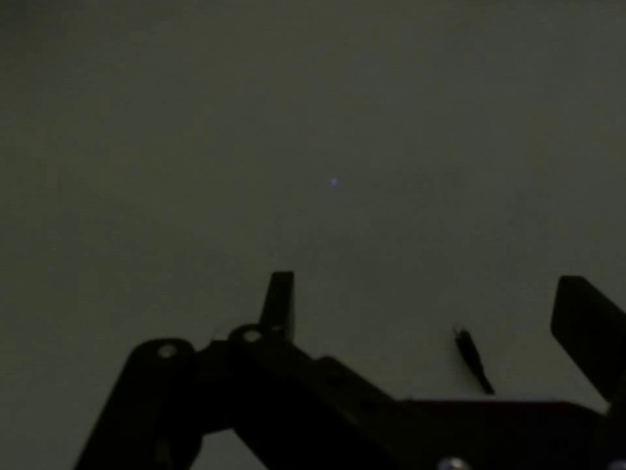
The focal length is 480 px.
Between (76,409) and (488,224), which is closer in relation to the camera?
(488,224)

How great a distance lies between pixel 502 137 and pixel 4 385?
0.275 m

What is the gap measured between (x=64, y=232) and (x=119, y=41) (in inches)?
3.74

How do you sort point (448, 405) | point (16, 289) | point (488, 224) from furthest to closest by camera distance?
point (16, 289)
point (488, 224)
point (448, 405)

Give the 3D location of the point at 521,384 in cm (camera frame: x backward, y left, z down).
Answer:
(-22.1, -9.9, 7.1)

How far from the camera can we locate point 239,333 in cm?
11.6

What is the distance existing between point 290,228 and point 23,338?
0.149 metres

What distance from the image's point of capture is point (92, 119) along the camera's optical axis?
0.234m

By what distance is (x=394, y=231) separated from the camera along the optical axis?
22.2 cm

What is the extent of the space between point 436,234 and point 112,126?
0.528 feet

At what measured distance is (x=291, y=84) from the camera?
22.1cm

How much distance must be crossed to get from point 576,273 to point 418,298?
0.237 feet

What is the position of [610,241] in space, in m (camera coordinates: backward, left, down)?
(-0.209, -0.134, 0.003)

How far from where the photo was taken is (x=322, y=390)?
88 mm

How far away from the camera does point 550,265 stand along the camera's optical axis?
8.42 inches

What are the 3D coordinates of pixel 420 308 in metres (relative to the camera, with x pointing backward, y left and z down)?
(-0.224, -0.051, 0.035)

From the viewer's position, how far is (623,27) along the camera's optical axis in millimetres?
199

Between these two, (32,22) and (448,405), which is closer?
(448,405)

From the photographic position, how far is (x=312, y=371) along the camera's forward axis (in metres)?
0.094

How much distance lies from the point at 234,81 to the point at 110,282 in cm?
11.6

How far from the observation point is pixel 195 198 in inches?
9.15

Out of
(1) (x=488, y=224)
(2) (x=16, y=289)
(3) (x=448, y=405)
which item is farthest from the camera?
(2) (x=16, y=289)
